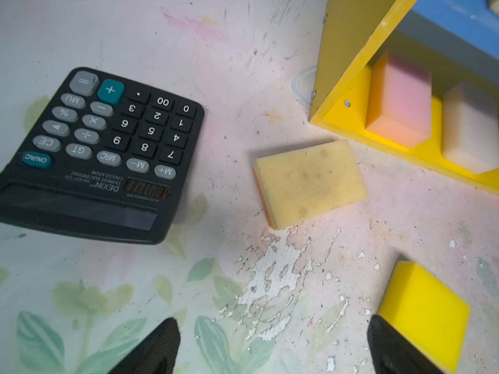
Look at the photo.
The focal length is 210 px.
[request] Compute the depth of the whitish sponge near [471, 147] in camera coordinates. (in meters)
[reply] 0.275 meters
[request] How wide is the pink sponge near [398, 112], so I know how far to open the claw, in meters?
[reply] 0.075 meters
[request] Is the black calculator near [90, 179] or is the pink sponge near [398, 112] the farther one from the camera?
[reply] the pink sponge
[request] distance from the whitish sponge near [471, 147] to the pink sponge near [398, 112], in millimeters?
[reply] 119 millimeters
